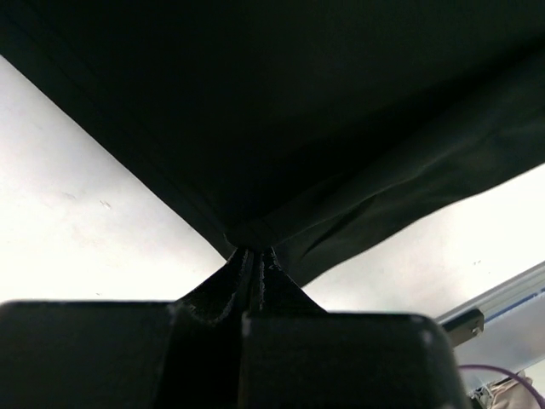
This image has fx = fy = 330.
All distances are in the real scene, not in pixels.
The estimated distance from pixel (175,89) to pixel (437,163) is 153 mm.
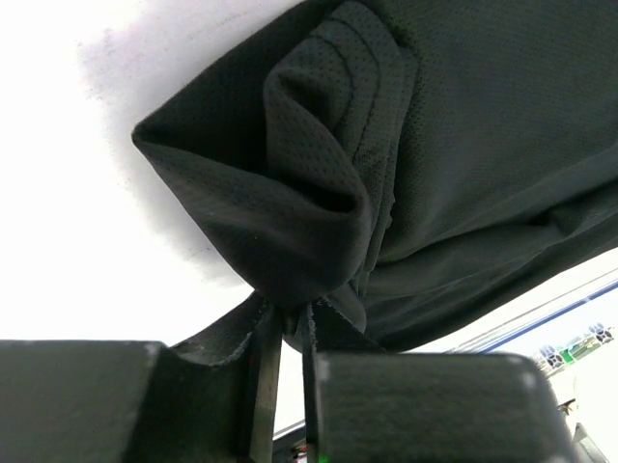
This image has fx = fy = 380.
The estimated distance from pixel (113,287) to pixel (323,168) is 87 mm.
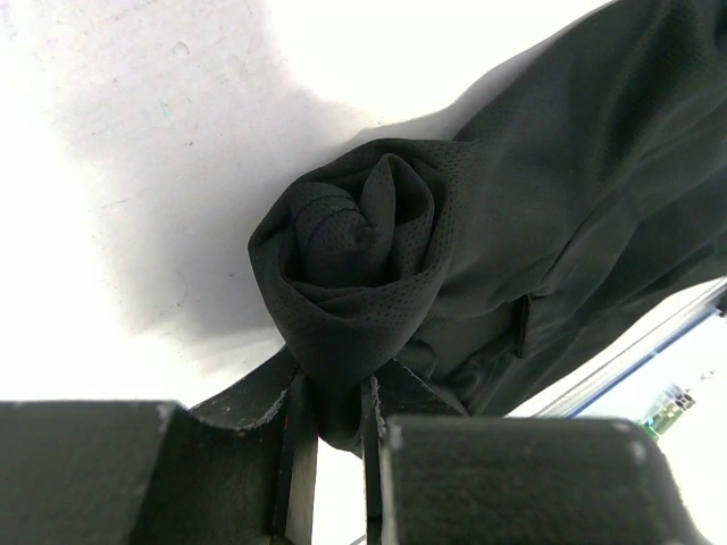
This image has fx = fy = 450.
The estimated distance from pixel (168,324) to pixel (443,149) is 90 mm.
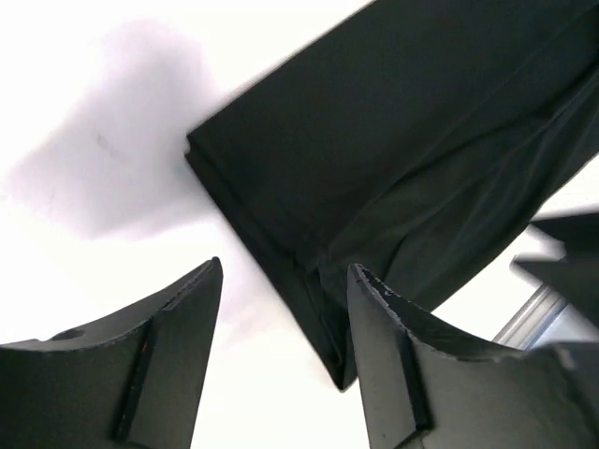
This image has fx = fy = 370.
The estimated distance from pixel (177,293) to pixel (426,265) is 229 mm.
